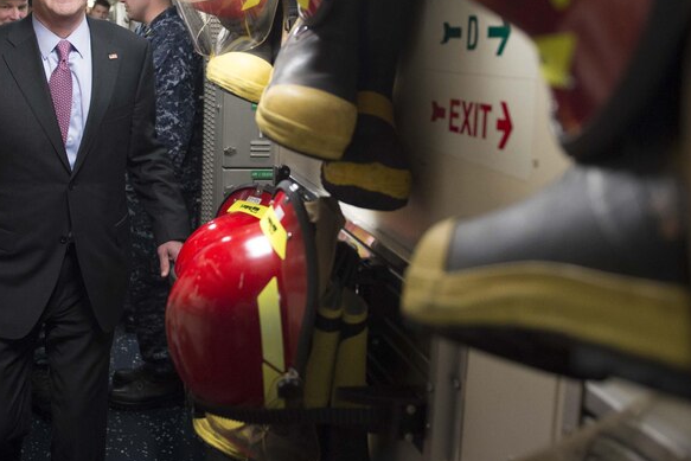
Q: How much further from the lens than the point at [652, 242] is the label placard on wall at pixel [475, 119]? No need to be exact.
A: 61 cm
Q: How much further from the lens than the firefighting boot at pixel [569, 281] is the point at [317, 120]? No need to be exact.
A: 52 cm
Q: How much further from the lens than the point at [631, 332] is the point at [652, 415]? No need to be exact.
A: 29 cm
